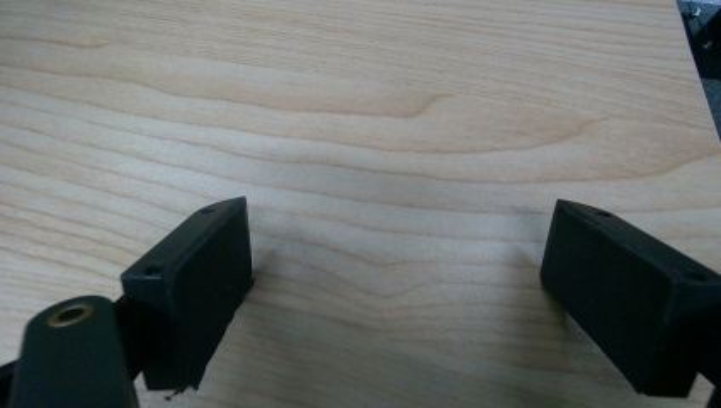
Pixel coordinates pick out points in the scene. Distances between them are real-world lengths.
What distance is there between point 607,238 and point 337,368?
6.6cm

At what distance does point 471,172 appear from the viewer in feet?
0.382

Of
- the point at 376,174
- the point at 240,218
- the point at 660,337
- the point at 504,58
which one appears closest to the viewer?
the point at 660,337

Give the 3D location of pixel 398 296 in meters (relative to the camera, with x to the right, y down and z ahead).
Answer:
(0.011, 0.025, 0.099)

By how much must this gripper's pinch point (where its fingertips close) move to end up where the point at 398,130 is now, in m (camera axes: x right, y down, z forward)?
(0.004, -0.033, 0.012)

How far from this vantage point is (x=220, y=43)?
14.5 cm

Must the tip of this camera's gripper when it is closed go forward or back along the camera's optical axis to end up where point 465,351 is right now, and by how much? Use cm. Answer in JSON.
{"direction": "back", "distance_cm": 2.0}

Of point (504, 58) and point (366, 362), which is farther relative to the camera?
point (504, 58)

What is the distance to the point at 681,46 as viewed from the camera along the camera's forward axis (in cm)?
14.2

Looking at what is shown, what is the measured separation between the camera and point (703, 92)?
0.430ft

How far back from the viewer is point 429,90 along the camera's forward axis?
13.3 cm

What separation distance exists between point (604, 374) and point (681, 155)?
79 millimetres

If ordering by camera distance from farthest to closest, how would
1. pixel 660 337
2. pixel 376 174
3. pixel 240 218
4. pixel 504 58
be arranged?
pixel 504 58, pixel 376 174, pixel 240 218, pixel 660 337

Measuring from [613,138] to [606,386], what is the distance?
0.078 meters

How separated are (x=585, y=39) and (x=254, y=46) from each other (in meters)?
0.131

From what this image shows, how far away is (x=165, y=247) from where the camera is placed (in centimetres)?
6.6

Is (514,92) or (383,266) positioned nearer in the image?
(383,266)

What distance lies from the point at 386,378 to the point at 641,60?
14.8 cm

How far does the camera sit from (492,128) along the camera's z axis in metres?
0.124

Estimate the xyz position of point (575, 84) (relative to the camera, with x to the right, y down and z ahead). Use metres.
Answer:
(0.079, -0.044, 0.133)

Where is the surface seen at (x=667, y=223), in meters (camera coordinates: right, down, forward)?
(0.091, 0.005, 0.108)

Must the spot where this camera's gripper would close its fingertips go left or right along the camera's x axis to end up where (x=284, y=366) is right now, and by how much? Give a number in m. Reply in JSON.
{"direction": "left", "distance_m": 0.027}

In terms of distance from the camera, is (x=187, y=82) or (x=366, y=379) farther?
(x=187, y=82)

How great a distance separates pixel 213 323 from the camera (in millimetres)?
72

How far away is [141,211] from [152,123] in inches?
1.37

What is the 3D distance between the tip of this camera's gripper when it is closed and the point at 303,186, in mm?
30

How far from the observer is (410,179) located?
0.115 metres
